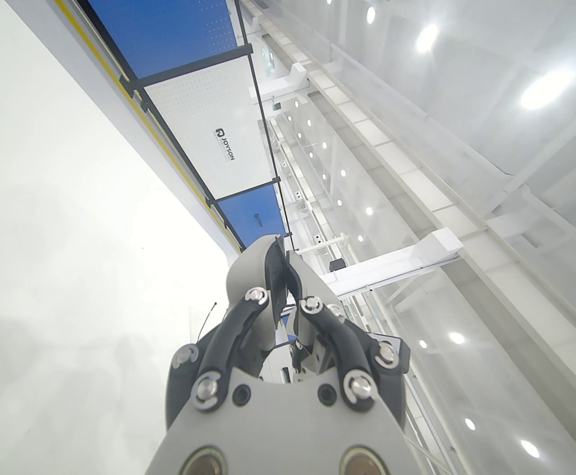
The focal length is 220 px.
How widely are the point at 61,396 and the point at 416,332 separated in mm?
5550

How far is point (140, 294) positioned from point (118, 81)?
216.8cm

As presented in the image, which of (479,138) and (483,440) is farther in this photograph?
(483,440)

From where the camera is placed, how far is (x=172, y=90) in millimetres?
1634

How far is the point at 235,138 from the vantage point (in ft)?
6.757

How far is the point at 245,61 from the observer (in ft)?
5.131

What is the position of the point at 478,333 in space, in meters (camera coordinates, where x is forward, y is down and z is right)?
(3.104, 1.302, 3.039)

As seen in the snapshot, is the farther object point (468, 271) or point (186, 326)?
point (468, 271)

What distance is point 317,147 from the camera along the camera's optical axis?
636.0cm

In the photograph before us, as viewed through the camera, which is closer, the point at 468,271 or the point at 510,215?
the point at 510,215

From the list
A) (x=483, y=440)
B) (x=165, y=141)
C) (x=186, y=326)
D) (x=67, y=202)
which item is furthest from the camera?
(x=483, y=440)

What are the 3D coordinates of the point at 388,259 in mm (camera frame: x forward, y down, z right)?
(3366, 154, 1726)

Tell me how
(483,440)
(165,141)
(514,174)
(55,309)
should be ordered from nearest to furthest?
(55,309) → (165,141) → (514,174) → (483,440)

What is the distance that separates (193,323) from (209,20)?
2173 millimetres

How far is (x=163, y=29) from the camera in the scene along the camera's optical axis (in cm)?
145.2

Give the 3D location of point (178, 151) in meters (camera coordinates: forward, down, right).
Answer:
(2.035, -0.992, -1.060)

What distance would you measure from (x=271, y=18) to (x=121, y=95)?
6618mm

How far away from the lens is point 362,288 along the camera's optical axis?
3.405 m

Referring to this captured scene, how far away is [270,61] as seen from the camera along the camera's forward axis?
612.6 centimetres

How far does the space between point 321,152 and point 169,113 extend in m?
5.321

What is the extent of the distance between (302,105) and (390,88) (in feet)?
11.665

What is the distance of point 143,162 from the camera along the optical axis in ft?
1.383

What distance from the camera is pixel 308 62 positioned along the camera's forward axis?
211.48 inches
